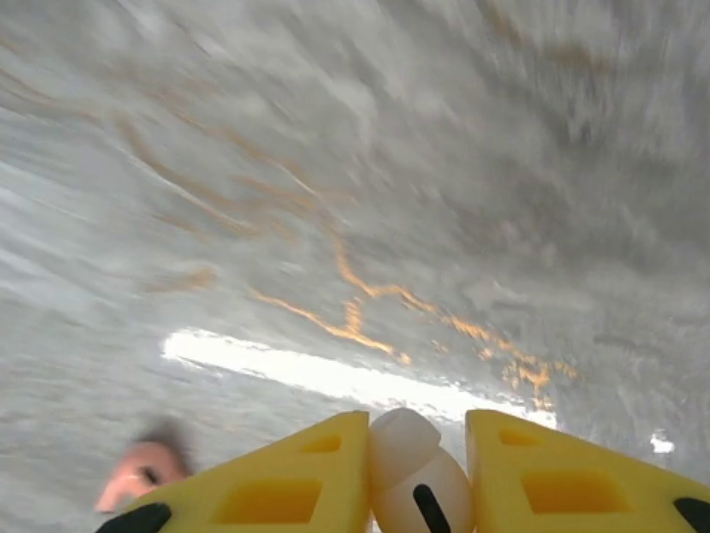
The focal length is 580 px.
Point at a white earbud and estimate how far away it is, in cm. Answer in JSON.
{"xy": [421, 490], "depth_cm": 8.2}
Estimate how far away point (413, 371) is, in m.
0.157
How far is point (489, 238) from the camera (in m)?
0.147
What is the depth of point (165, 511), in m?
0.063
